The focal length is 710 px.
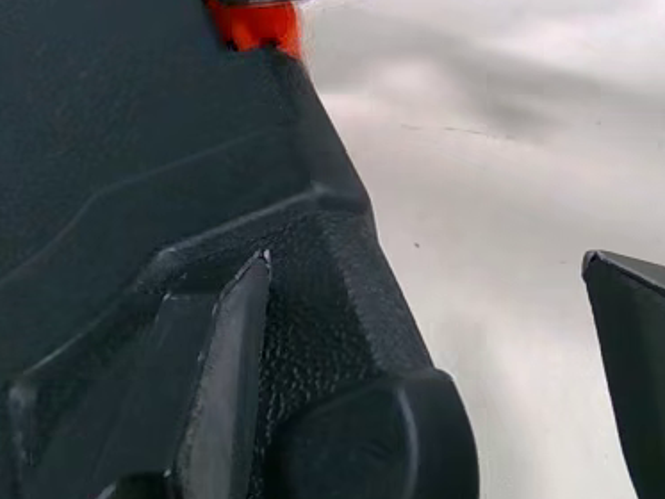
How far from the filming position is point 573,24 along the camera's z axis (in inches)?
8.30

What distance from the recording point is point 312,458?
9.5cm

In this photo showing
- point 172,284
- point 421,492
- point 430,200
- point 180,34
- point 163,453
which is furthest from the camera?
point 430,200

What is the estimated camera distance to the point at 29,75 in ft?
0.43

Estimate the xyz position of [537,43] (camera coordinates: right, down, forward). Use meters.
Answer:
(0.061, -0.062, 0.207)

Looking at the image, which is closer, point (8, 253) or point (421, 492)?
point (421, 492)

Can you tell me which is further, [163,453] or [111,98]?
[111,98]

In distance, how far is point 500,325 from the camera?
160 millimetres

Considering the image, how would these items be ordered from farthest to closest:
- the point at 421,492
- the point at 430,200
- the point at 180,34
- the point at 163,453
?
the point at 430,200 > the point at 180,34 > the point at 421,492 > the point at 163,453

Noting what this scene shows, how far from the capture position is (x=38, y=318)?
0.11 m

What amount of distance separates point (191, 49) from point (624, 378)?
0.09 m

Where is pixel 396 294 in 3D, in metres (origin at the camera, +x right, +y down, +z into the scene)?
(0.010, 0.007, 0.105)

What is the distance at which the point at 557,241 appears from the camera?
172 mm

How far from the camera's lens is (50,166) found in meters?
0.12

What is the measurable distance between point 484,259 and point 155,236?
0.278ft

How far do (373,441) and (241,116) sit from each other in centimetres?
5.9

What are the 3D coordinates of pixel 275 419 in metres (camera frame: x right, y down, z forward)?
(-0.008, 0.024, 0.100)

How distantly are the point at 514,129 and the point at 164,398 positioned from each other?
0.478 ft

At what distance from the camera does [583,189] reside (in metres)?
0.18

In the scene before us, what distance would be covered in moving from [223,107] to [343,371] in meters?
0.05

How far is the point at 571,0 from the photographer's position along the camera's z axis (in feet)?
0.71
